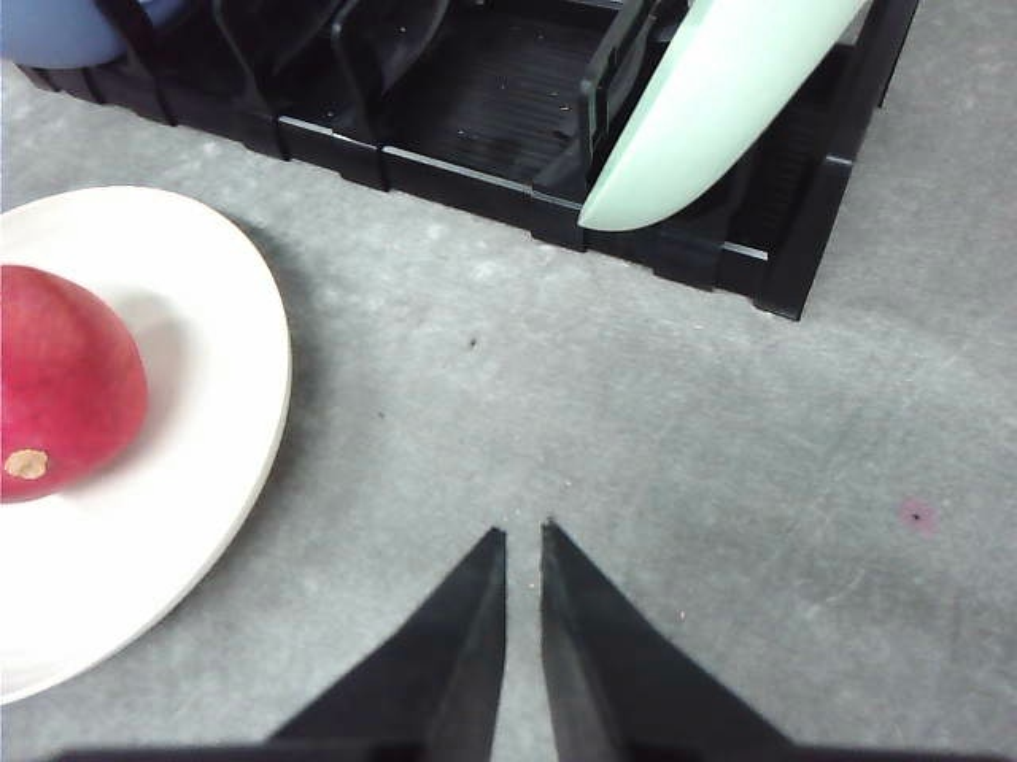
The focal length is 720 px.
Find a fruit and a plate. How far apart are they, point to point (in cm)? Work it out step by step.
Fruit: at (59, 383), depth ≈ 22.3 cm
Plate: at (223, 396), depth ≈ 27.6 cm
Difference in the image plane ≈ 2.9 cm
Depth difference = 27.6 − 22.3 = 5.3 cm
Straight-line distance = √(difference in the image plane² + depth difference²) = √(2.9² + 5.3²) = 6.0 cm
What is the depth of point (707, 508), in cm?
23.0
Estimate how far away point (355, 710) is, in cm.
7.2
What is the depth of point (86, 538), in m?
0.26
